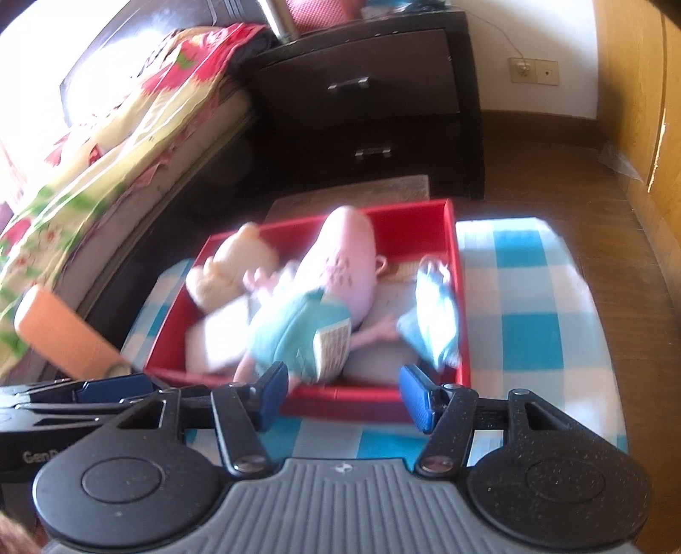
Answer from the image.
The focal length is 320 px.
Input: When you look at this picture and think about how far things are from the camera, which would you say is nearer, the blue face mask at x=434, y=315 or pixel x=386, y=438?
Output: blue face mask at x=434, y=315
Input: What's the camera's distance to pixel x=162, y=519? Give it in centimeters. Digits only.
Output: 3.7
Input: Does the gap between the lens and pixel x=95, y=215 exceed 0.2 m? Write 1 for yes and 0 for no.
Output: 1
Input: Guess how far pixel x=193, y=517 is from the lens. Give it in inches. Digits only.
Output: 1.5
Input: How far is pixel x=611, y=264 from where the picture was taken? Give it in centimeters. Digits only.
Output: 51.7
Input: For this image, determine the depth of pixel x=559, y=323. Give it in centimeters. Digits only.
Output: 23.4
